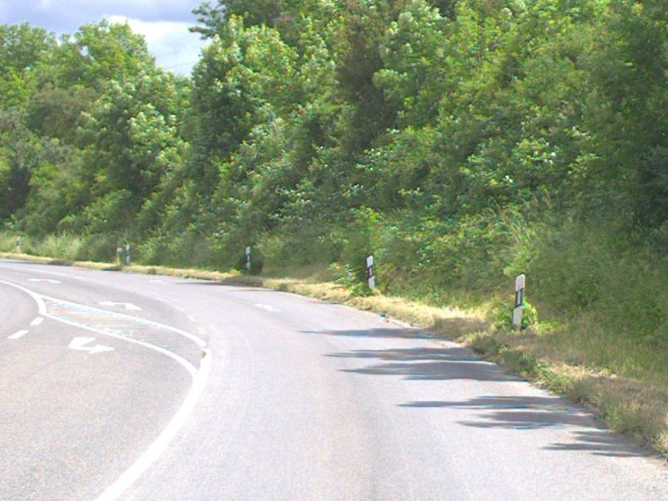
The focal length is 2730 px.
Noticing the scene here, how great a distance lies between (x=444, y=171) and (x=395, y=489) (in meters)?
52.2

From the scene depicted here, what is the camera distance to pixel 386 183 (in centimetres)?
7533

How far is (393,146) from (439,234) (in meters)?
20.2

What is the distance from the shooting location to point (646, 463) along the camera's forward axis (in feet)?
61.6

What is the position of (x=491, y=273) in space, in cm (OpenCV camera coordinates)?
(308, 45, 5365)

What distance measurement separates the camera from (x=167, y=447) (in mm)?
19666

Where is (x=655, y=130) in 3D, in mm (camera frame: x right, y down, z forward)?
(4421, -1641, 37462)

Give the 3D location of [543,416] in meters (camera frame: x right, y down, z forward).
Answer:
(1.83, 1.43, 23.75)

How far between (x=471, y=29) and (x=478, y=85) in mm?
2184

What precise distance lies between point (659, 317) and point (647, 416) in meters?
13.4

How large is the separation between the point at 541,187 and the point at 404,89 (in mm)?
24882

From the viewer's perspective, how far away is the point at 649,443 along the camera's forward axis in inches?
818

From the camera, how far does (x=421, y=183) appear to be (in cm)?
7244

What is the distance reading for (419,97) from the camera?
76209 millimetres

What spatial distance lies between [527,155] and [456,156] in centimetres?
854

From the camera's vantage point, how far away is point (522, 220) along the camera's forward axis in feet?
167

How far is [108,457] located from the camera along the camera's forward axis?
1879cm

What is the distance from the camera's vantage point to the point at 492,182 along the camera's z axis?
6264cm
